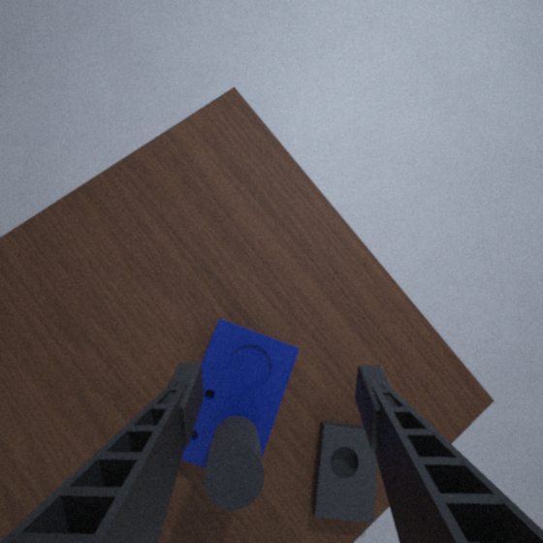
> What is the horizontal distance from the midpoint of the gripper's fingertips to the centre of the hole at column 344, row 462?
10.5 cm
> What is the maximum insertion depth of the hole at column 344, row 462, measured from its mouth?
1.1 cm
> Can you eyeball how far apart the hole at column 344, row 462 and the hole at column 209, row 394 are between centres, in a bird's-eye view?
11.7 cm
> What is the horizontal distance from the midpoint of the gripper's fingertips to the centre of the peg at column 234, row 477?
6.6 cm
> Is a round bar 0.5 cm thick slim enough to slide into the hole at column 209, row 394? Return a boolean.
true
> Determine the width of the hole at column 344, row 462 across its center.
2.3 cm
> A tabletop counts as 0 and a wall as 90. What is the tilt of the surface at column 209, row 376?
0 degrees
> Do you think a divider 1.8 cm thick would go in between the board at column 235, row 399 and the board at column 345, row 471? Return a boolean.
true
